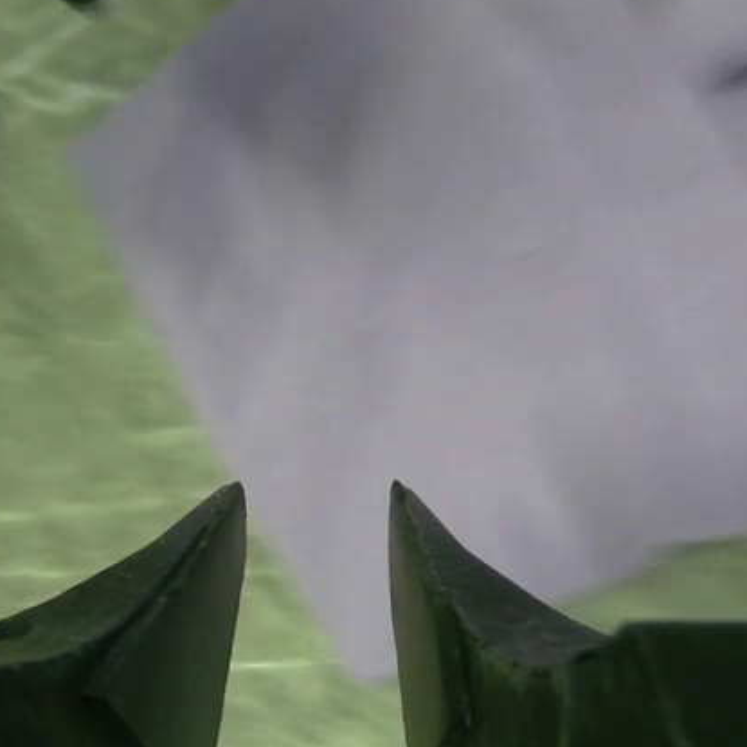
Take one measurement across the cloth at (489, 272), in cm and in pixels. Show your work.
Physical span ≈ 21.5 cm
Edge pixels: (205, 419), (735, 146)
Span in the image = √((735 - 205)² + (419 - 146)²) = 596 px
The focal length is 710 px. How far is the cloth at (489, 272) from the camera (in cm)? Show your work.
Distance from the camera = focal length · physical span / span in the image = 710 · 21.5 / 596 = 25.6 cm
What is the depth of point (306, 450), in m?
0.283
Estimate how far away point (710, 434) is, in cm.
23.3
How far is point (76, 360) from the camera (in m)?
0.317
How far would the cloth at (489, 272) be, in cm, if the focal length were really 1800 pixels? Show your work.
Distance from the camera = focal length · physical span / span in the image = 1800 · 21.5 / 596 = 64.9 cm
